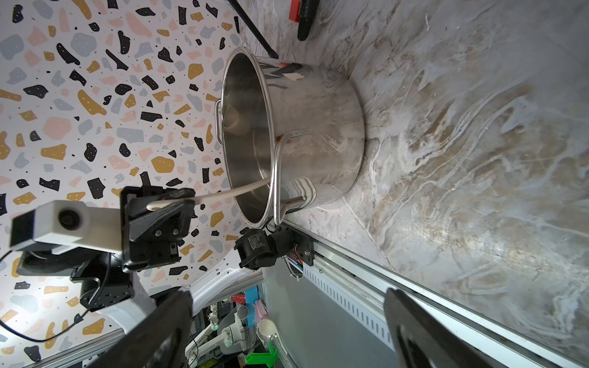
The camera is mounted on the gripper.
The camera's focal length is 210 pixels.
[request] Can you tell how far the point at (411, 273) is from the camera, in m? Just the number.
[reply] 0.292
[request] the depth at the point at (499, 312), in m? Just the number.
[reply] 0.214
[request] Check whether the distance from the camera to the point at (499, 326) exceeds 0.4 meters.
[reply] No
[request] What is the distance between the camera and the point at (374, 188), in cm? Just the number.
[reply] 32.6
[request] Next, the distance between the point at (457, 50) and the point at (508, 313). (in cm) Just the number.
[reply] 25.5
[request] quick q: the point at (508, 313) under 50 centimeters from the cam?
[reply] Yes
